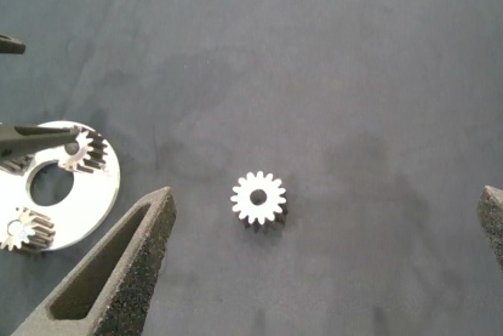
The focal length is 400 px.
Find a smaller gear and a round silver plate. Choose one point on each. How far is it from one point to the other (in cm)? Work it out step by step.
Smaller gear: at (84, 160), depth ≈ 38.8 cm
Round silver plate: at (79, 212), depth ≈ 38.5 cm
Gap across the image ≈ 5.2 cm
Depth gap = 38.8 - 38.5 = 0.3 cm
Total distance = sqrt(gap across the image^2 + depth gap^2) = sqrt(5.2^2 + 0.3^2) = 5.2 cm
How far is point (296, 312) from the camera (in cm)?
35.5
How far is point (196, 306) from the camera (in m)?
0.361
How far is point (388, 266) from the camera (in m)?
0.362
